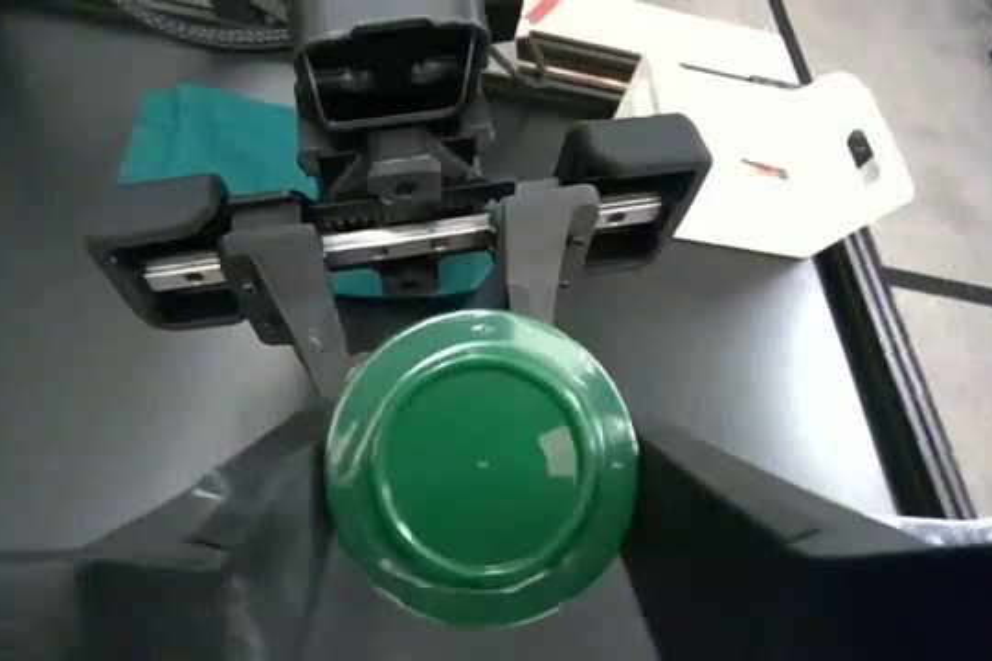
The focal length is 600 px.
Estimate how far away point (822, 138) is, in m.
0.518
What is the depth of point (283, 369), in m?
0.359
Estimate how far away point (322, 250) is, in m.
0.175
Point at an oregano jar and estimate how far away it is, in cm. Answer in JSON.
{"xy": [480, 458], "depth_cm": 8.5}
